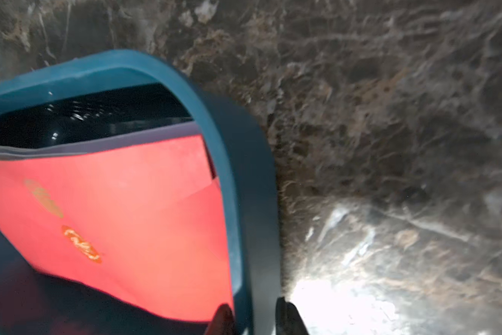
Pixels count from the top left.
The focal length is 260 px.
| Camera frame vertical offset sign from the gripper's centerline for the red envelope | up |
| jaw tips to the red envelope forward along the tool axis | 3.5 centimeters |
| side shift to align with the red envelope | 6.8 centimeters to the left |
